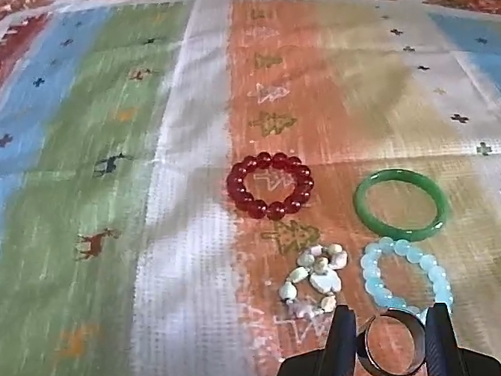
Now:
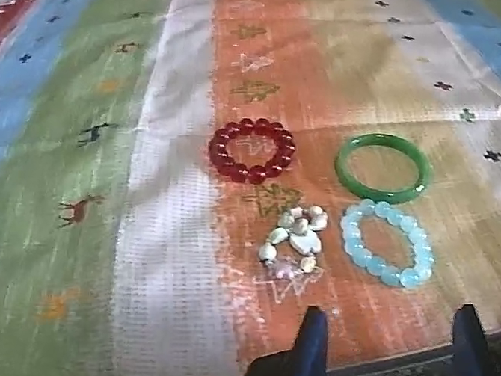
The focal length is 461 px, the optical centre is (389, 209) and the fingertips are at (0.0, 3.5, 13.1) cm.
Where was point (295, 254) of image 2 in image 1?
[316, 293]
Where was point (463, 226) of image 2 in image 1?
[481, 263]
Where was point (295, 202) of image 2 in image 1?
[315, 240]
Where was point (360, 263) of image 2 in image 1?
[380, 303]
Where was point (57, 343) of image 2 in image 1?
out of view
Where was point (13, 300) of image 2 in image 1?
[30, 334]
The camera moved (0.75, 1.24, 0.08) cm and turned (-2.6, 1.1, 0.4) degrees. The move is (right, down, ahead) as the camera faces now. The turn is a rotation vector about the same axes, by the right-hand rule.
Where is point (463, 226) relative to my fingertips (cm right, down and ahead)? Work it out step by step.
Match in image 1: (481, 263)
Lens distortion: too large to triangulate
Depth by eye ≈ 33.3 cm
Right of the camera = (x − centre x) × depth ÷ focal length = (463 − 389) × 33.3 ÷ 461 = 5.3 cm
Down from the camera = (y − centre y) × depth ÷ focal length = (226 − 209) × 33.3 ÷ 461 = 1.2 cm
Offset = (right, down, depth) − fingertips = (5.3, 1.2, 33.3) − (0.0, 3.5, 13.1) = (5.3, -2.3, 20.2) cm
Between the fingers? no
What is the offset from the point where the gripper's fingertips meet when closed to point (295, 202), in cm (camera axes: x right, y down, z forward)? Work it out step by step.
Match in image 1: (315, 240)
Lens distortion: small
With the camera's turn undone = (315, 240) rotated by (2.6, -1.1, -0.4) degrees = (306, 220)
Disparity in y = 220 − 202 = 18 px
Pixels from centre = 220 − 209 = 11 px
Depth = (focal length × move down − pixels from centre × move ahead) ÷ disparity = (461 × 1.24 − 11 × 0.08) ÷ 18 = (571.64 − 0.88) ÷ 18 = 570.76 ÷ 18 = 31.7 cm
Right of the camera = (x − centre x) × depth ÷ focal length = (295 − 389) × 31.7 ÷ 461 = -6.5 cm
Down from the camera = (y − centre y) × depth ÷ focal length = (202 − 209) × 31.7 ÷ 461 = -0.5 cm
Offset = (right, down, depth) − fingertips = (-6.5, -0.5, 31.7) − (0.0, 3.5, 13.1) = (-6.5, -4.0, 18.6) cm
Between the fingers? no
